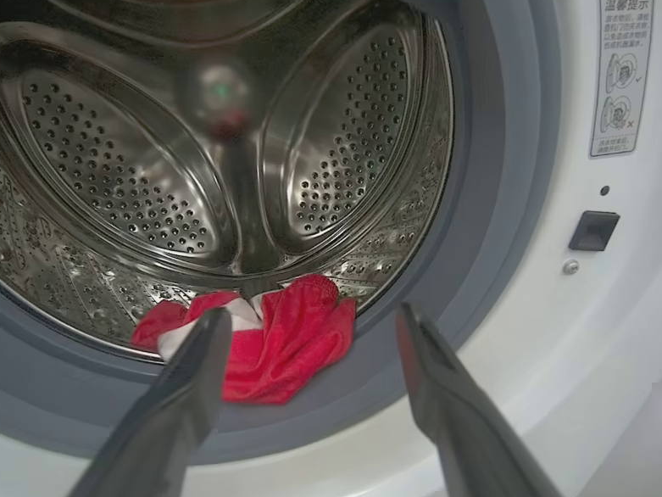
The extra depth of pixel column 307, row 195 over pixel column 5, row 201 is 12.8 cm.
The extra depth of pixel column 151, row 214 over pixel column 554, row 187 is 32.6 cm.
The extra depth of pixel column 462, row 64 over pixel column 442, row 373 is 11.5 cm.
A string stretched from pixel column 125, row 56 to pixel column 442, row 373 would measure 47.3 cm.
Measured from the camera, pixel column 125, row 56 is 42.2 cm away.
